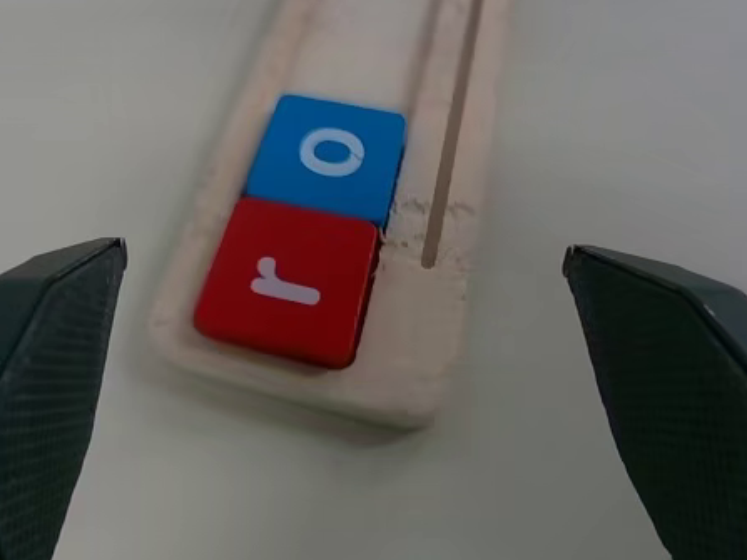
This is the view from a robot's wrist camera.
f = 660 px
Suppose the blue block at column 328, row 154 and the narrow pale wooden tray at column 391, row 19 traded containers that were each made to measure. Which would end up not fitting, the blue block at column 328, row 154 or the narrow pale wooden tray at column 391, row 19?
Answer:
The narrow pale wooden tray.
If a claw at its widest opening fit the blue block at column 328, row 154 with no room to spare, could it pick up the narrow pale wooden tray at column 391, row 19?
Answer:
No.
